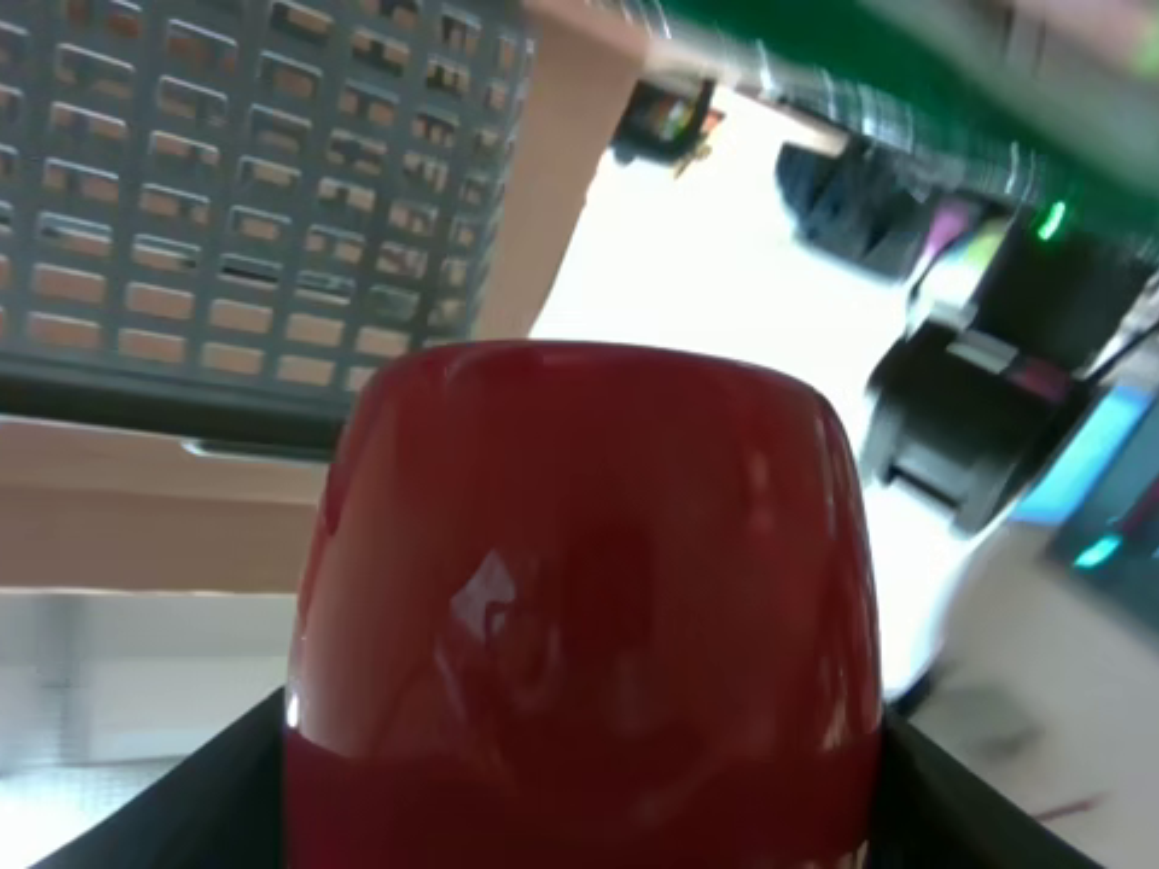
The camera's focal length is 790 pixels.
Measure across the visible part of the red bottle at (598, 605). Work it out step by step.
Physical span ≈ 5.8 cm
Edges: (300, 605), (872, 605)
Span in the image = 872 - 300 = 572 px
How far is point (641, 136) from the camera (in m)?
1.839
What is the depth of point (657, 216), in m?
2.447
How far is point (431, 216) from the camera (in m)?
0.401
